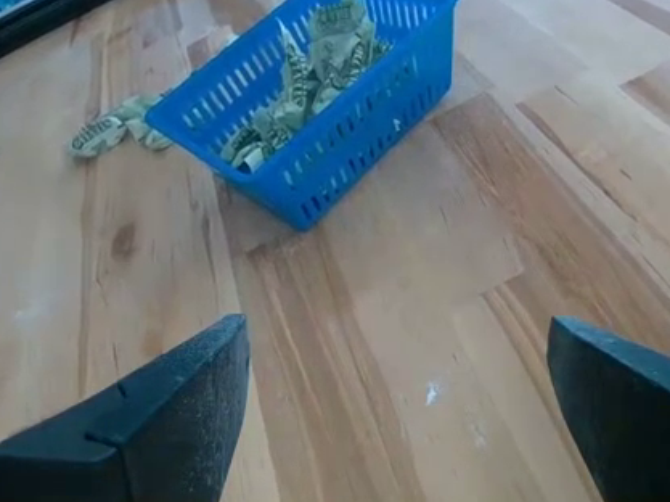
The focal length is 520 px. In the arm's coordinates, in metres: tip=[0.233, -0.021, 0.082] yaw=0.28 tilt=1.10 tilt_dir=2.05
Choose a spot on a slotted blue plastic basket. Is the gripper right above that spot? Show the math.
Slotted blue plastic basket: pixel (346, 137)
Spot straight below the gripper: (491, 476)
Gap right in the image ≈ -0.043 m
Gap up in the image ≈ 0.158 m
Image right, in the arm's axes = (cos(yaw), sin(yaw)) = (cos(0.28), sin(0.28)) = (0.961, 0.276)
Image up, in the arm's axes = (-sin(yaw), cos(yaw)) = (-0.276, 0.961)
Move = gap right × image right + gap up × image up = -0.043 × (0.961, 0.276) + 0.158 × (-0.276, 0.961) = (-0.085, 0.140) m
New position = tip + move = (0.233, -0.021) + (-0.085, 0.140) = (0.148, 0.119) m
Distance to move = √((-0.085)² + 0.140²) = 0.164 m
Lined up (within 0.02 m)? 0.164 ≥ 0.02, so no
